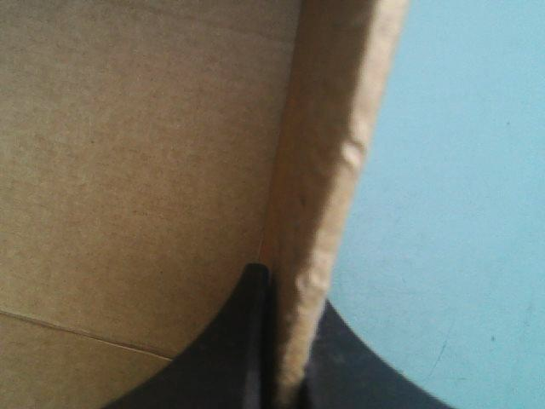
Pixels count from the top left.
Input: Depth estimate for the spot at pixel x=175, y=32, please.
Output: About 165 mm.
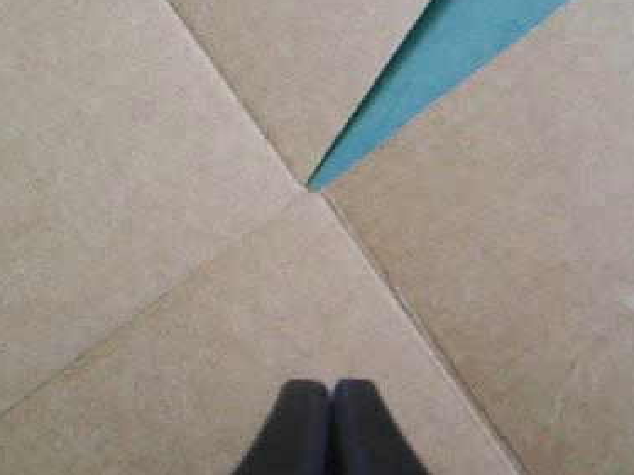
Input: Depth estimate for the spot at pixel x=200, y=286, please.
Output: About 194 mm.
